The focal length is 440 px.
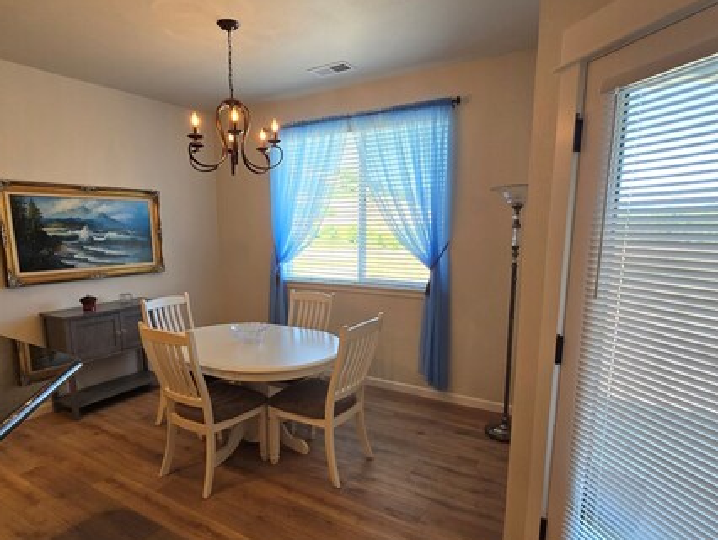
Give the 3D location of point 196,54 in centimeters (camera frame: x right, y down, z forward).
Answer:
(-120, -152, 325)

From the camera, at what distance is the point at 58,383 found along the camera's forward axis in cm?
127

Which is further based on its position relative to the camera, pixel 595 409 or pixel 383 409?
pixel 383 409

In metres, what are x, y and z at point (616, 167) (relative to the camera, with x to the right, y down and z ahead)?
(0.78, -0.30, 1.46)

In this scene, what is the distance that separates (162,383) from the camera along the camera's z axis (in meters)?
2.50

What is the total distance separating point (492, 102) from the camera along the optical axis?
11.8 ft

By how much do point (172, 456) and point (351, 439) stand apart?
48.9 inches

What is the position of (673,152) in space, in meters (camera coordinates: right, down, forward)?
(0.83, -0.30, 1.29)

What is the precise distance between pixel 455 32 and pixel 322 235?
2.02 meters

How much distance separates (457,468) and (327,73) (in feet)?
10.6

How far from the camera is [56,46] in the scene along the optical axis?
9.96 ft

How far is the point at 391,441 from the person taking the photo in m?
3.06

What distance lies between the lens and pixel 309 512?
2202 mm

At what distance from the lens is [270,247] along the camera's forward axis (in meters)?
4.71

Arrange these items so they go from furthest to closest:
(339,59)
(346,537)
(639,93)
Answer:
(339,59) → (346,537) → (639,93)

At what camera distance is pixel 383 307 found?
411 centimetres

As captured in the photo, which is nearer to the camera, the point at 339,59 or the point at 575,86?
the point at 575,86

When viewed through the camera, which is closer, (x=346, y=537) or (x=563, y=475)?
(x=563, y=475)

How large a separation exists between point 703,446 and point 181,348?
85.3 inches

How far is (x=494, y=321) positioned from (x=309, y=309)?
156 cm

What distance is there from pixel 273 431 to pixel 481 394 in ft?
6.21

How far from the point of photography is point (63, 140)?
11.7 feet

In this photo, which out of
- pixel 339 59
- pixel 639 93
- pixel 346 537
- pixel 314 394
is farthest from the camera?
pixel 339 59
